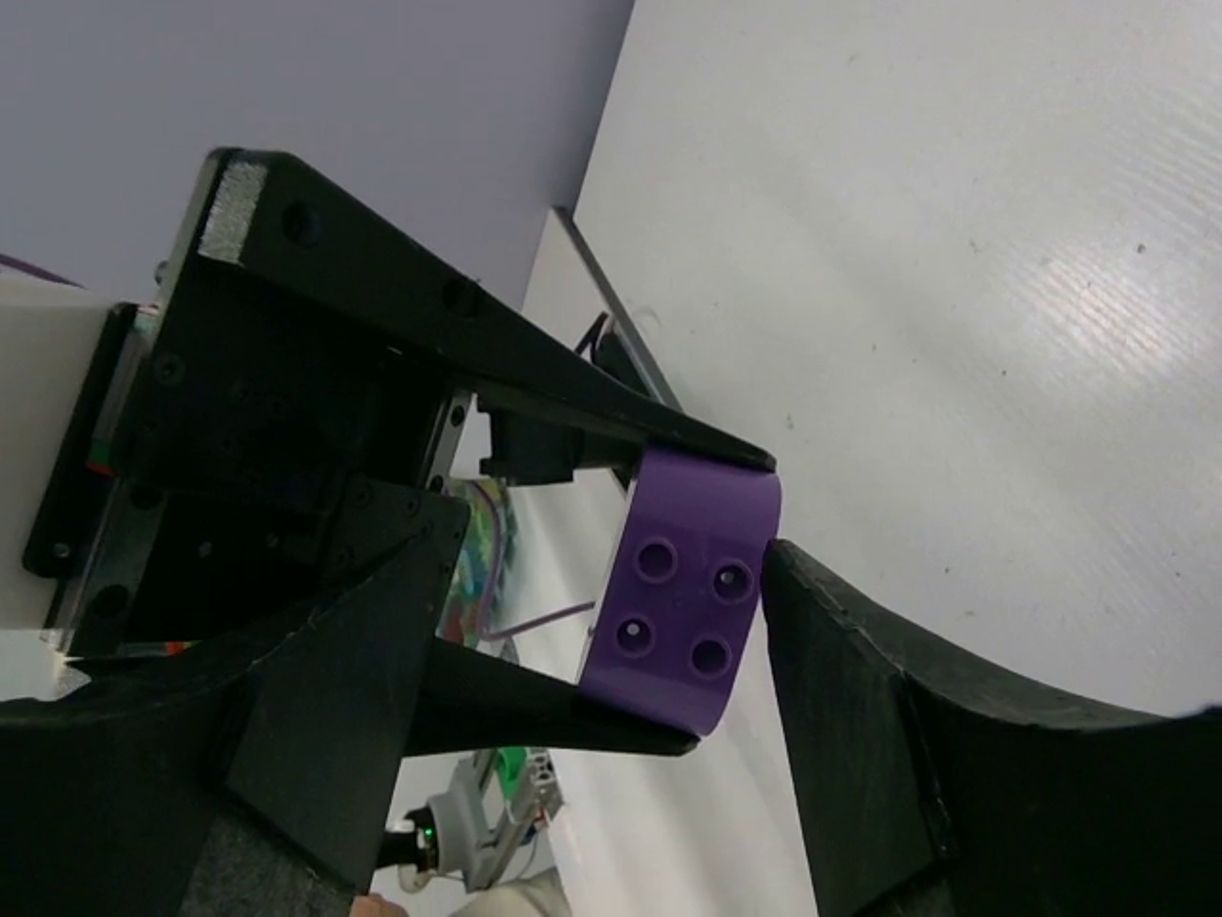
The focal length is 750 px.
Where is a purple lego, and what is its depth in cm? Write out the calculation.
Location: (669, 639)
Opposite edges: (645, 715), (718, 465)
Apparent span = √((718 − 645)² + (715 − 465)²) = 260 px
Actual span ≈ 5.5 cm
Distance from the camera = focal length × actual span / apparent span = 750 × 5.5 / 260 = 15.9 cm
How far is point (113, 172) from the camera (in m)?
0.64
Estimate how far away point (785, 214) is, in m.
0.47
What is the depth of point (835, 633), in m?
0.09
